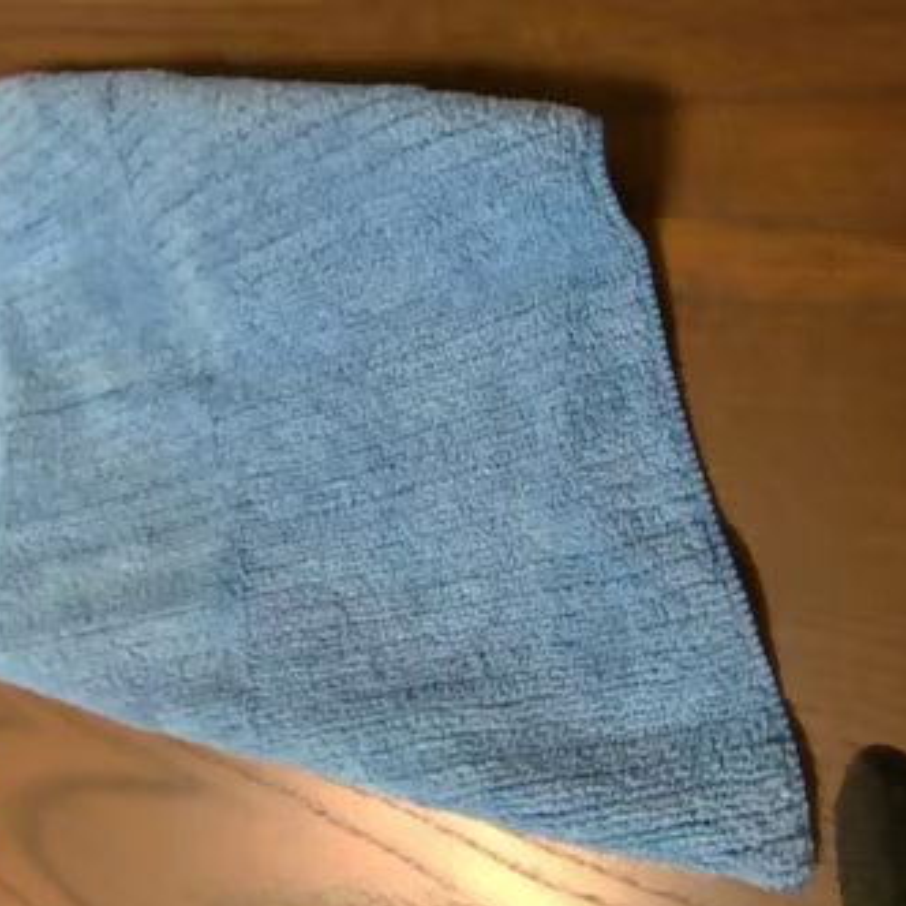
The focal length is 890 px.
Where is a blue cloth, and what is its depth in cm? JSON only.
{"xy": [320, 522], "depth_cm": 27.2}
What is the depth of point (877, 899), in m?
0.09
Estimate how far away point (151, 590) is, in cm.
30.2
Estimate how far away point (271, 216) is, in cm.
25.7
